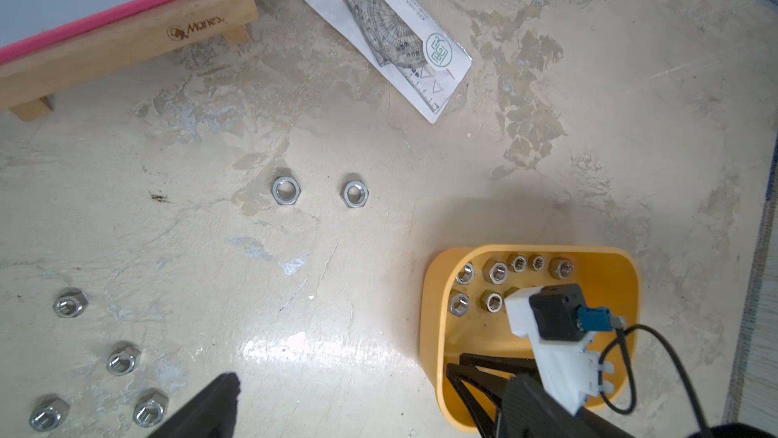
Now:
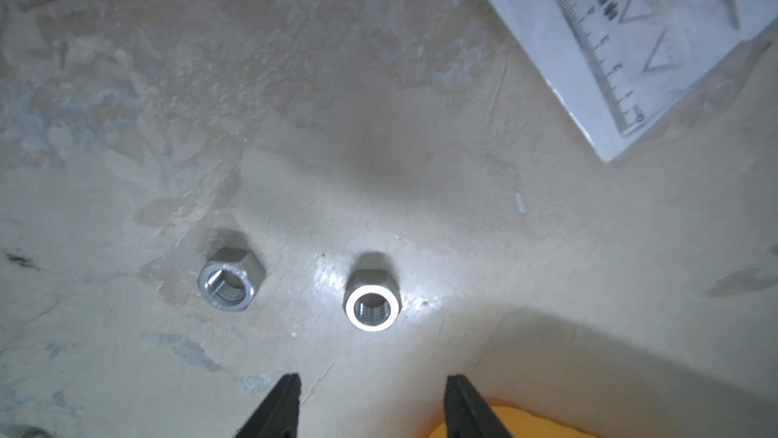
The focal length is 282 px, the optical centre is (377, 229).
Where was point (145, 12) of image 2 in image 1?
[252, 76]
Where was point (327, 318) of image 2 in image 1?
[332, 213]
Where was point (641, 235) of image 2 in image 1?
[456, 154]
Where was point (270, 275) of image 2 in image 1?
[302, 191]
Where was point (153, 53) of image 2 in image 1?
[254, 91]
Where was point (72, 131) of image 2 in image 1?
[209, 124]
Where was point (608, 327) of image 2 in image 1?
[460, 201]
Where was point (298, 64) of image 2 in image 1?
[314, 94]
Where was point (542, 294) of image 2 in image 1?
[428, 186]
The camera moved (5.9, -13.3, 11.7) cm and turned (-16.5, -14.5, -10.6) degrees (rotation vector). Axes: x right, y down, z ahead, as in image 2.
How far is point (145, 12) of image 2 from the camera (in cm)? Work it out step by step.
Same point in image 1: (252, 76)
Lens distortion: small, but non-square pixels can throw off triangulation
Depth by eye ≈ 9.4 cm
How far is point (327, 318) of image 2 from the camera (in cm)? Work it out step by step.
Same point in image 1: (332, 213)
Lens distortion: small
Without the rotation = (332, 213) rotated by (16.5, 14.5, 10.6) degrees = (415, 126)
Shift in y = 126 − 318 = -192 px
Pixels from centre = 126 − 229 = -103 px
Depth = (focal length × move down − pixels from centre × move ahead) / shift = (282 × (-13.3) − (-103) × 11.7) / (-192) = (-3750.6 − (-1205.1)) / (-192) = -2545.5 / (-192) = 13.3 cm
